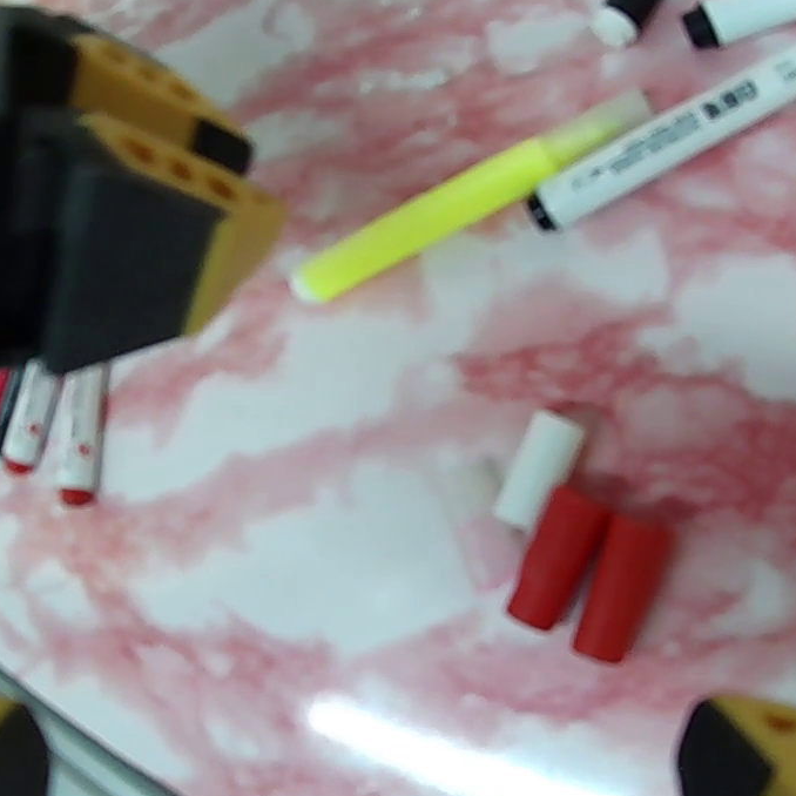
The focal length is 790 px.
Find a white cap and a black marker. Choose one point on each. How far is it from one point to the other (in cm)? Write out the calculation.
White cap: pixel (553, 440), depth ≈ 20.6 cm
Black marker: pixel (631, 2), depth ≈ 22.2 cm
Gap across the image ≈ 14.3 cm
Depth gap = 22.2 - 20.6 = 1.6 cm
Straight-line distance = √(gap across the image² + depth gap²) = √(14.3² + 1.6²) = 14.4 cm
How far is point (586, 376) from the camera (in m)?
0.218
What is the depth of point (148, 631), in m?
0.286
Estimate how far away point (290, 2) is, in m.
0.333
